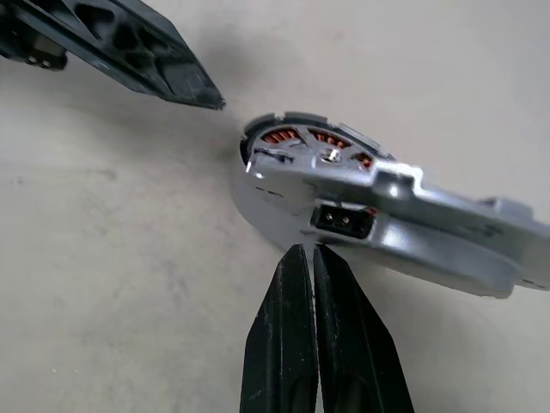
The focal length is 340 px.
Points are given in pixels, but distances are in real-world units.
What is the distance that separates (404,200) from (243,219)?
0.11 metres

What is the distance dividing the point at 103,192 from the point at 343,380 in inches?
5.87

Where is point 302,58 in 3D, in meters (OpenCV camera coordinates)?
(0.021, -0.099, 0.227)

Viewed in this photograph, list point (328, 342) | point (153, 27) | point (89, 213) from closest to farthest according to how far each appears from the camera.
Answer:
point (328, 342) < point (153, 27) < point (89, 213)

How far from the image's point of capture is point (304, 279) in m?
0.08

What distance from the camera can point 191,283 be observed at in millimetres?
151

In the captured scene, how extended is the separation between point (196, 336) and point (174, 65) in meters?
0.11

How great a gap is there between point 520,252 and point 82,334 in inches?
5.91

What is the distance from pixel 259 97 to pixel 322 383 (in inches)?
6.64

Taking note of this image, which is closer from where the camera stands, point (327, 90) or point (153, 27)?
point (153, 27)

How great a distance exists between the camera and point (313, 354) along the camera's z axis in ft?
0.21

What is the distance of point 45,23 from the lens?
107mm

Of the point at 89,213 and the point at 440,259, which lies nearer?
the point at 440,259

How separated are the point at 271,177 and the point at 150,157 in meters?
0.12

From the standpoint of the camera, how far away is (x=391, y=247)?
0.07m

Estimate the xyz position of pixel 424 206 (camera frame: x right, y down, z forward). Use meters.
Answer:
(0.029, 0.000, 0.064)

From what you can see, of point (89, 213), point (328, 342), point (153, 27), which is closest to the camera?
point (328, 342)

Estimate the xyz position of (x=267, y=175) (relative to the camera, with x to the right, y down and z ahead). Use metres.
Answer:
(-0.001, -0.007, 0.083)

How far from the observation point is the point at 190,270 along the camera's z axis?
0.15 metres

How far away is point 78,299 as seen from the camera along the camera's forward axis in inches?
5.61

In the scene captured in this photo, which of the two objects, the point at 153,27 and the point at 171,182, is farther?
the point at 171,182

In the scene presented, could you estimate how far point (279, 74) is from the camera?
21.6 cm

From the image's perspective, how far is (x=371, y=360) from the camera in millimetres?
62
